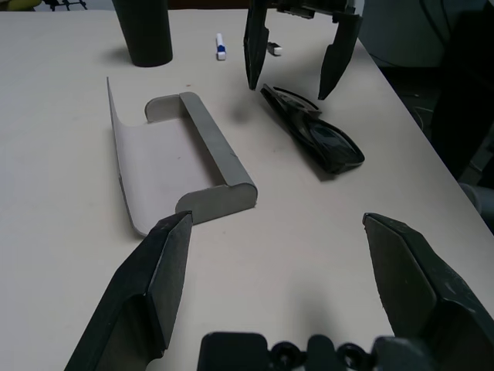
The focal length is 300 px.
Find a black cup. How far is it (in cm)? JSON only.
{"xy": [143, 18], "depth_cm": 38.1}
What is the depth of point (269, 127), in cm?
29.3
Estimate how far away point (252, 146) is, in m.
0.271
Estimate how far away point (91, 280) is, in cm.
17.5
